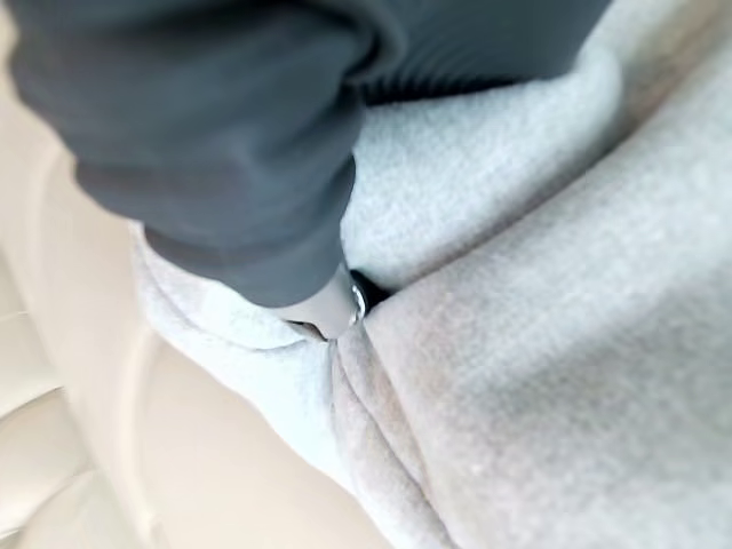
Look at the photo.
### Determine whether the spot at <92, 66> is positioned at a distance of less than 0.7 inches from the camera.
No

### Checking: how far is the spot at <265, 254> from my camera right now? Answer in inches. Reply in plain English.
Approximately 3.0 inches.

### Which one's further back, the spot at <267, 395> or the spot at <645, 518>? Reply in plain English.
That would be the spot at <267, 395>.

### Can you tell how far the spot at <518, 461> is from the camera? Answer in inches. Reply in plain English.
It's 3.3 inches away.

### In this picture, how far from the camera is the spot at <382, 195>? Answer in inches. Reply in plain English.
Somewhere near 3.0 inches.

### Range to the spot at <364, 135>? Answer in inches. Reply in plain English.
Close to 3.0 inches.

